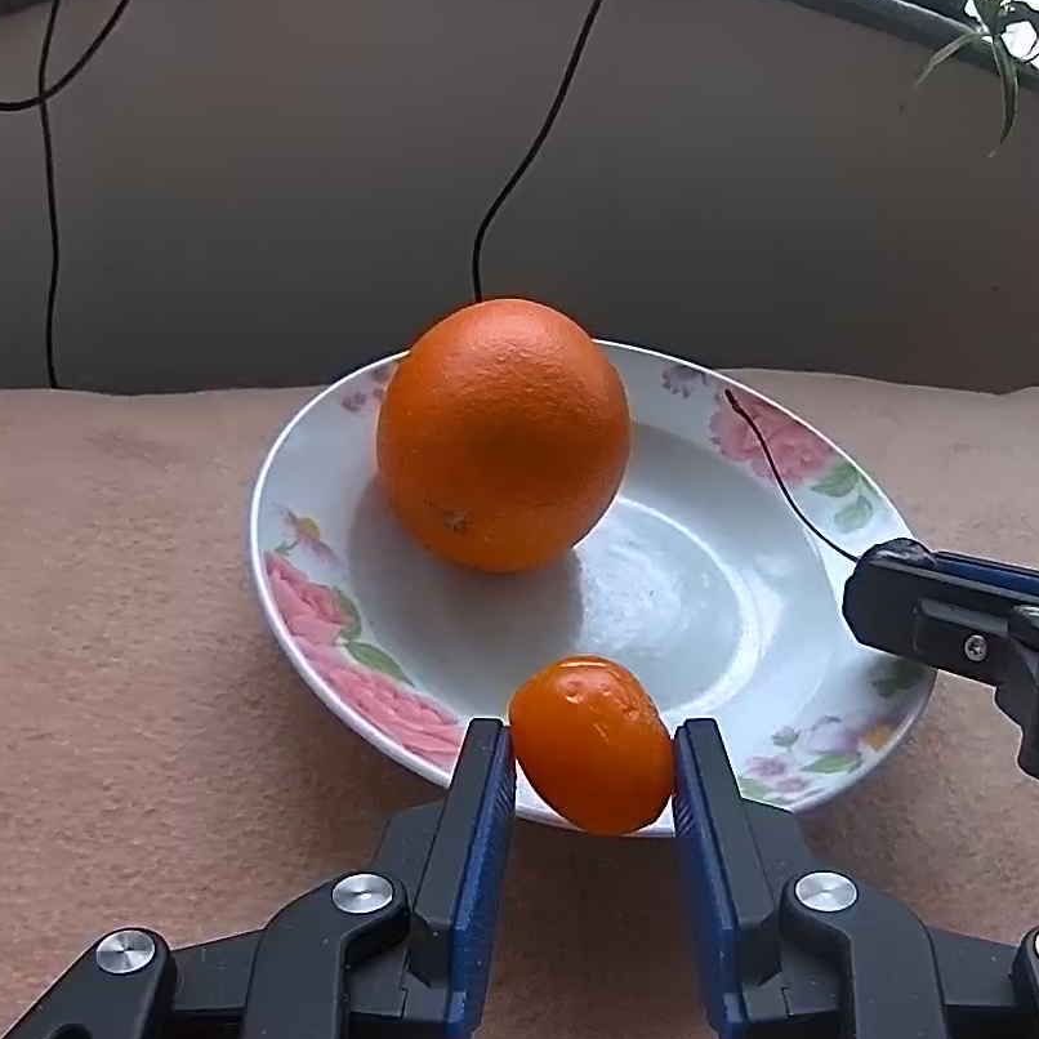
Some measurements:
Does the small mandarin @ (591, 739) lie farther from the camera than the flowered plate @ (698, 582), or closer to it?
closer
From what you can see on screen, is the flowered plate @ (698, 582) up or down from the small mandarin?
up
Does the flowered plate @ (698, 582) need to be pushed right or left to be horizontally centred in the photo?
left
